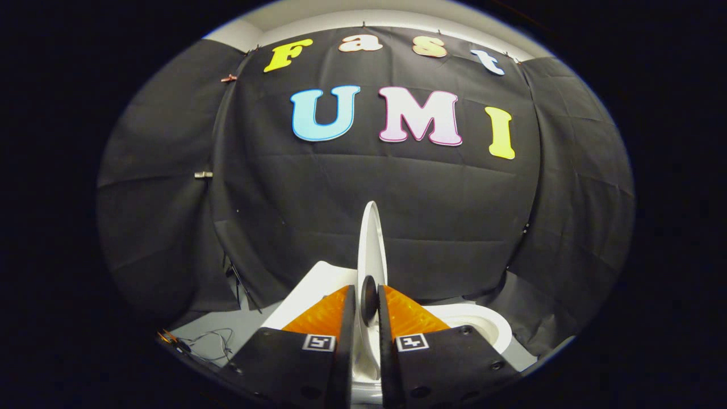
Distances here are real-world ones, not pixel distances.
Find the distance between point 314,142 and point 312,95.
roughly 27.9 centimeters
How far from point 431,141 is point 394,272?
roughly 66.9 centimeters
What distance is there between point 336,221 and point 418,175?
roughly 40.1 centimeters
How far off is point 312,95 from whoever took this picture?
roughly 66.0 centimeters
Point 314,142 is less than 100 centimeters from camera, true?
yep
the depth at point 418,175?
roughly 70.2 centimeters
is point 431,141 nearer to camera compared to point 394,272
yep
